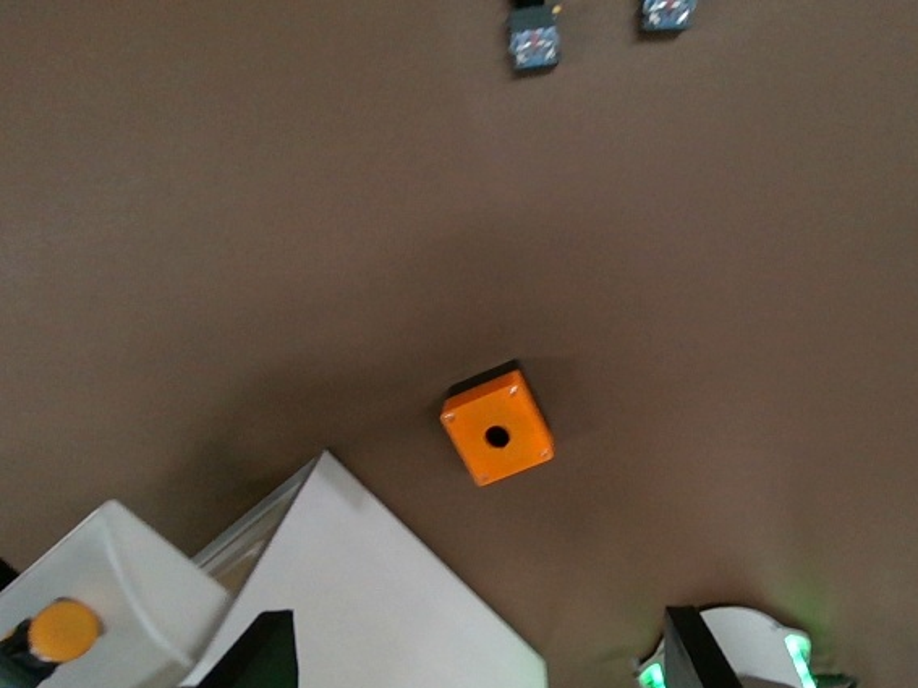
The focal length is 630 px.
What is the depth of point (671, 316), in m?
0.560
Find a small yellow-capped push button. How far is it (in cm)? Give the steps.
Pixel: (67, 630)
Edge pixels: (35, 653), (92, 610)
Size in pixels = sqrt((92 - 35)^2 + (653 - 610)^2) = 71 px
True size ≈ 4.4 cm
Depth = focal length * true size / size in pixels = 630 * 4.4 / 71 = 39.0 cm
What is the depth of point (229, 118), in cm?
50.2
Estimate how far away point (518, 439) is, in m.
0.542
